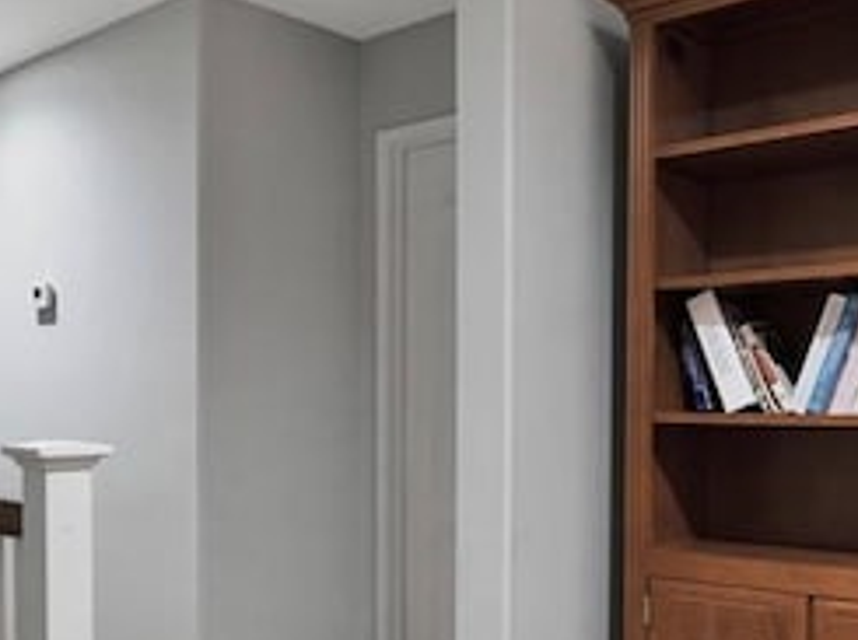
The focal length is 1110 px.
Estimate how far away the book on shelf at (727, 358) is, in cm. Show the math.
Opposite edges: (697, 293), (743, 410)
Physical span: about 29.5 cm
Span in the image = sqrt((743 - 697)^2 + (410 - 293)^2) = 126 px
Depth = focal length * physical span / span in the image = 1110 * 29.5 / 126 = 259.9 cm
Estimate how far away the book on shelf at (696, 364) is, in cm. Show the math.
Opposite edges: (676, 320), (710, 411)
Physical span: about 23.6 cm
Span in the image = sqrt((710 - 676)^2 + (411 - 320)^2) = 97 px
Depth = focal length * physical span / span in the image = 1110 * 23.6 / 97 = 270.1 cm
